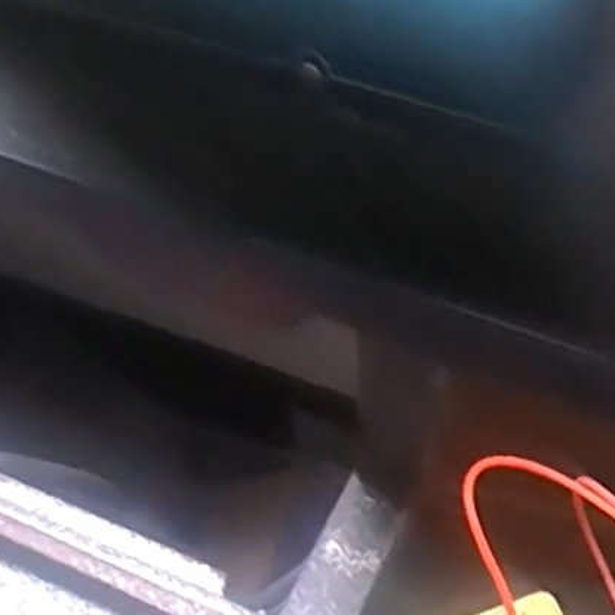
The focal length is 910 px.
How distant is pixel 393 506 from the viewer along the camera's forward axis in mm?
785

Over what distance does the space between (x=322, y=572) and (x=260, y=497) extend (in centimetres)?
55.7

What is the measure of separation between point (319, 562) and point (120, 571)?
156mm

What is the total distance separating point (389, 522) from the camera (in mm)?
774

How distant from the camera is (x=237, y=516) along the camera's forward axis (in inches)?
50.19

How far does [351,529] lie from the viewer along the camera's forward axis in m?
0.778

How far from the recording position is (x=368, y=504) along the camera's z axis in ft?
2.570

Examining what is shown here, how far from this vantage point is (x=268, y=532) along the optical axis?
124.3 centimetres

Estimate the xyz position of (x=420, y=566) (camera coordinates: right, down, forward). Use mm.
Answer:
(105, 240, 840)

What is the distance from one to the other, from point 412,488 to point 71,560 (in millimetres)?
282

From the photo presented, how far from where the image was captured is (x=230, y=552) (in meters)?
1.230

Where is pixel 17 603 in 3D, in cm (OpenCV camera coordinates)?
(-22.3, 23.0, 73.3)

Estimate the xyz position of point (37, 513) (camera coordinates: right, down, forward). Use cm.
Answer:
(-21.9, 16.9, 77.2)

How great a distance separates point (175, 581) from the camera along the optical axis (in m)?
0.724

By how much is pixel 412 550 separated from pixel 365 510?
0.243 ft

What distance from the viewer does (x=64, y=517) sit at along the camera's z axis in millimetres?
776

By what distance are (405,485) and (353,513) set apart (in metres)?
0.050
